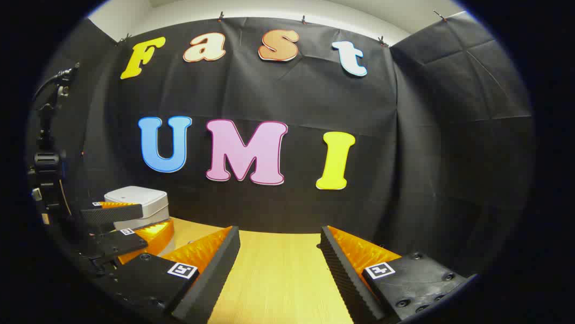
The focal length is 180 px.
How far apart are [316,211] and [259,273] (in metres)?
0.503

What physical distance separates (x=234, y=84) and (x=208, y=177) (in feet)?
1.859

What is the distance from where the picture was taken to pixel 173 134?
76.1 centimetres

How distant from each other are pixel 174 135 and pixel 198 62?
490 mm

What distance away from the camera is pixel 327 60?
799mm

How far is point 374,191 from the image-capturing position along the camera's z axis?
94.4cm

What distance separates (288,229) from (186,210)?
0.611 m

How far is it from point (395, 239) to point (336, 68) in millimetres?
1239

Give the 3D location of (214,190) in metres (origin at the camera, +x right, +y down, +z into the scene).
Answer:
(-0.386, 0.177, 0.846)

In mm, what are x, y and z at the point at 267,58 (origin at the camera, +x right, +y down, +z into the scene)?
(-105, -648, 788)

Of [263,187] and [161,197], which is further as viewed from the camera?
[263,187]

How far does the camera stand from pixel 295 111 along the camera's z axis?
0.832 metres

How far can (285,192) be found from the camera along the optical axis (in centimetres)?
89.3

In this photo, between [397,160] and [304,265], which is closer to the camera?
[304,265]

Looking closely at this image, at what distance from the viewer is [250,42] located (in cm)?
75.4

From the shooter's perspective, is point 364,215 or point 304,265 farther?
point 364,215

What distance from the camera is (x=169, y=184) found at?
799 mm

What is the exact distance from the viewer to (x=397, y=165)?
35.52 inches

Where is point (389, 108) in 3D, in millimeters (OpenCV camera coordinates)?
(637, -365, 879)

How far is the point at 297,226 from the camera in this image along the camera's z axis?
94.0 cm

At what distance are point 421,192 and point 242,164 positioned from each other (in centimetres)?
101.5
